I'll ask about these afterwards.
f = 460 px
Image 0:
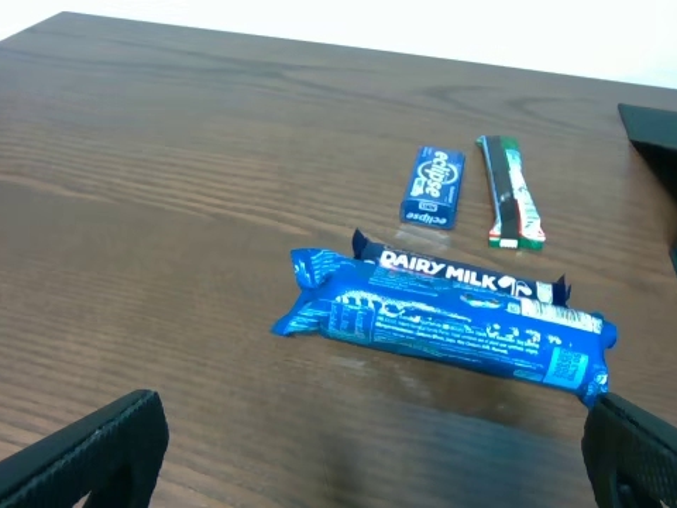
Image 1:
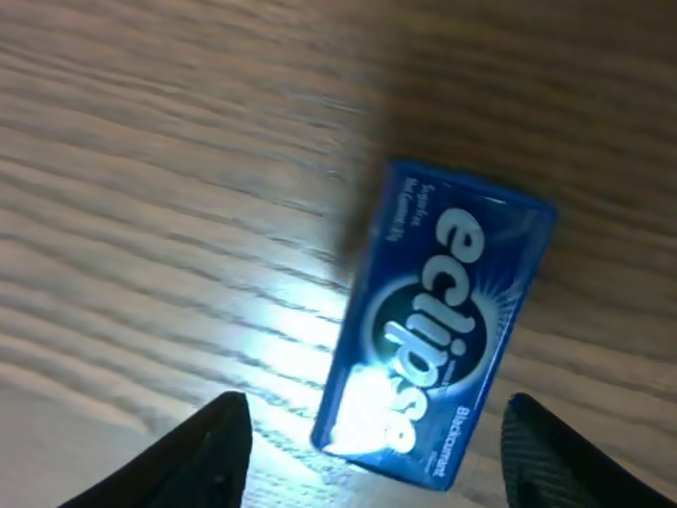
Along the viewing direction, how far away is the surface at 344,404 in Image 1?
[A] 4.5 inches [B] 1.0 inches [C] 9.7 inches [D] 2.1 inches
A
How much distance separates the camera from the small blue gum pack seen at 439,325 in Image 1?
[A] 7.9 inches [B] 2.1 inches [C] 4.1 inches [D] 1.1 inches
C
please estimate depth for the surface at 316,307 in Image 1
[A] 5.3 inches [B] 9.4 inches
A
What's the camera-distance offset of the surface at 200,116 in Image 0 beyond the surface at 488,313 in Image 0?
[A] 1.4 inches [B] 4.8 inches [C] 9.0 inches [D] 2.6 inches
C
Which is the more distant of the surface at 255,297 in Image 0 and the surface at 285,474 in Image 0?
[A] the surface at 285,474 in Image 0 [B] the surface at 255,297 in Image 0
B
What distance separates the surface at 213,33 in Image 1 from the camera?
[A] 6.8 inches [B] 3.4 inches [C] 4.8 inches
C
